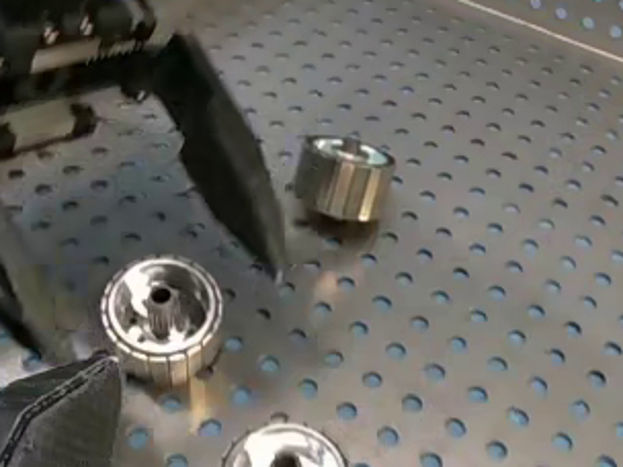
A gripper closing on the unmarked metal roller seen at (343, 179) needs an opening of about 1.4 inches.
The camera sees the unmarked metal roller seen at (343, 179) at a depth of 11.4 inches.
